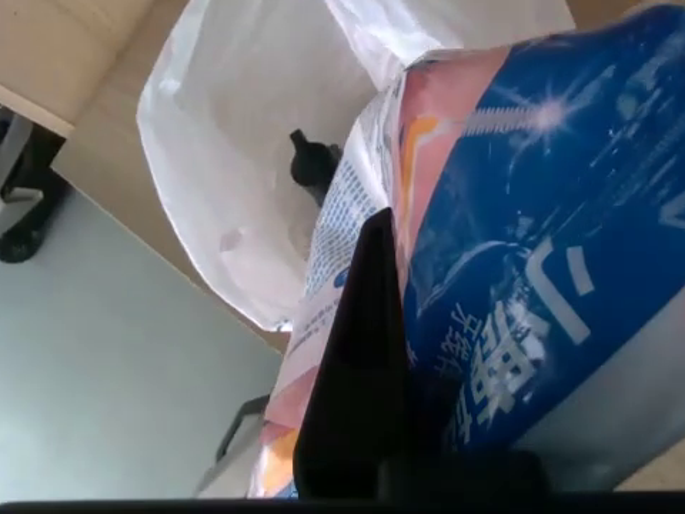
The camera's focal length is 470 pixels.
What distance is there between the spot at (368, 167) and the spot at (189, 23)? I need it in millimetres. Just the number.
296
The spot at (122, 410): how much farther than the spot at (189, 23)? I need it in millimetres. Just the number.
945
The spot at (171, 120) or the spot at (154, 429): which one is farther away from the camera?
spot at (154, 429)
Which one is closer up, the spot at (230, 400) or the spot at (368, 167)?
spot at (368, 167)
